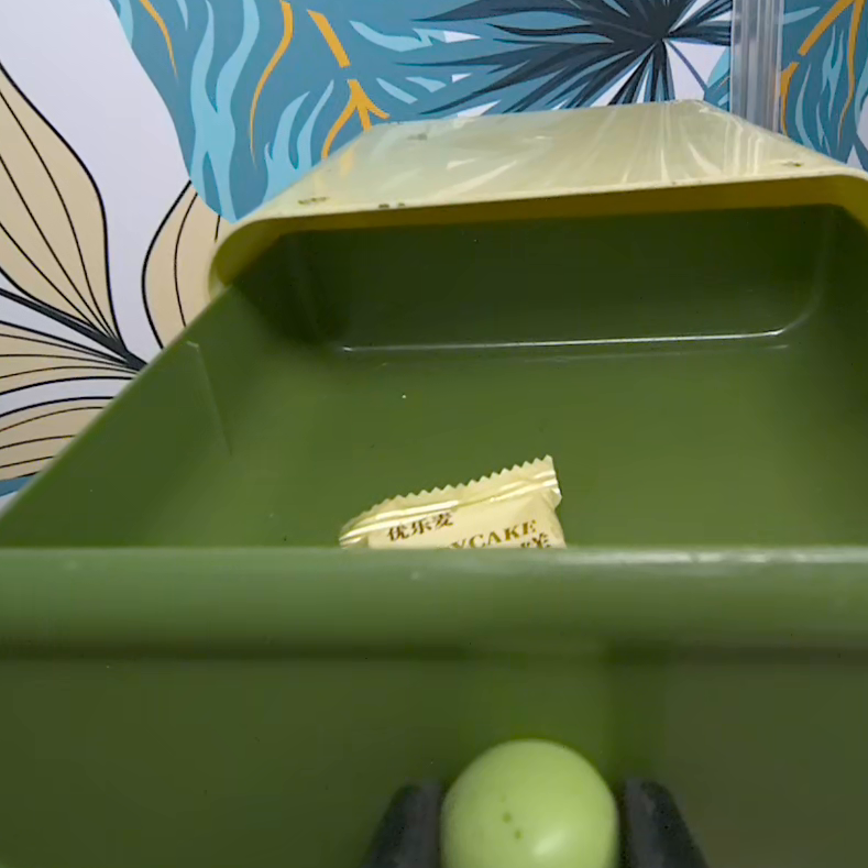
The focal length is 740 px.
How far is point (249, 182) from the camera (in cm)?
53.5
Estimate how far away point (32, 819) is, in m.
0.104
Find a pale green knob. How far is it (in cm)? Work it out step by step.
Pixel: (531, 808)
Opposite edges: (441, 861), (617, 861)
Size in pixels = 617 - 441 = 176 px
Physical size: about 1.9 cm
Depth = focal length * physical size / size in pixels = 740 * 1.9 / 176 = 8.0 cm
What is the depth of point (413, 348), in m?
0.270
